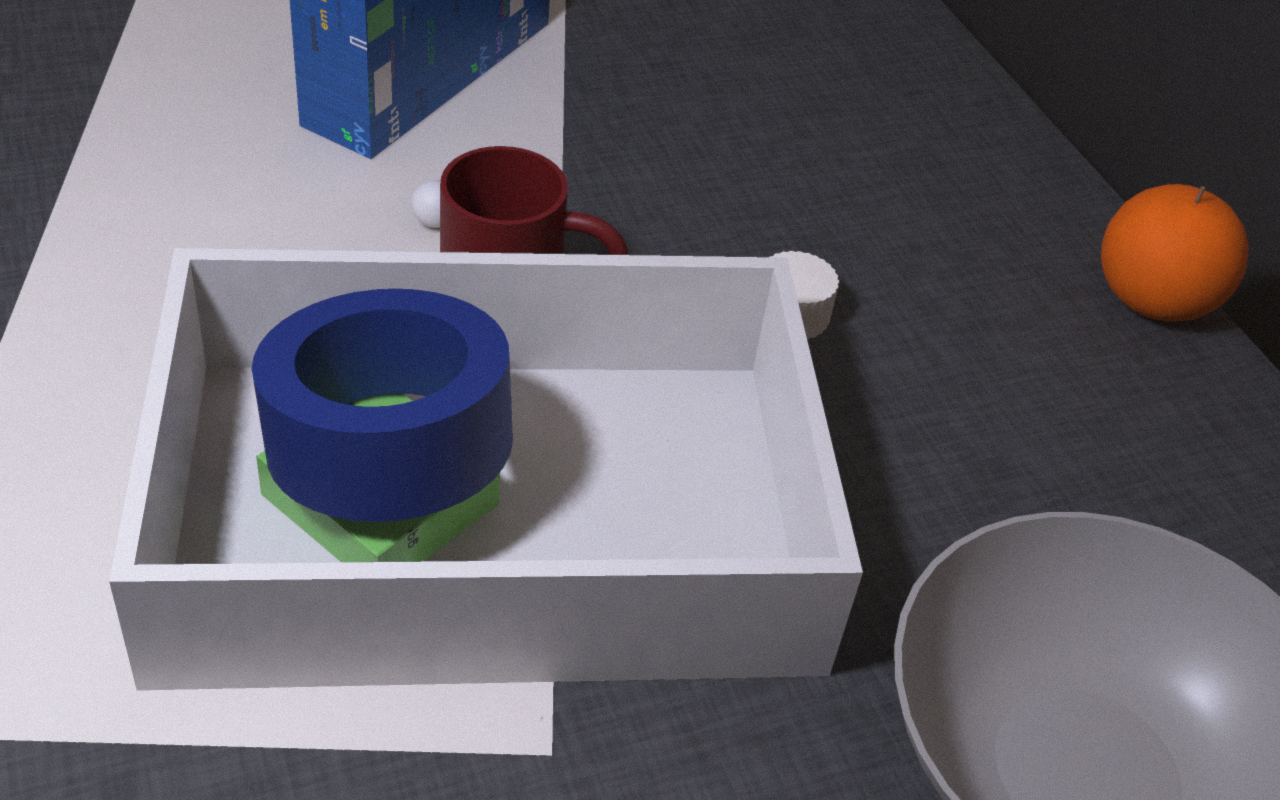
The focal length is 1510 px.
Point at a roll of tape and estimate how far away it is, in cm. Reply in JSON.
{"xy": [391, 441], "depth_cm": 62.5}
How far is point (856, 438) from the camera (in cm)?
78.2
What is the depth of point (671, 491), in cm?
74.0
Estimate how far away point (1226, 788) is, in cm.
64.3
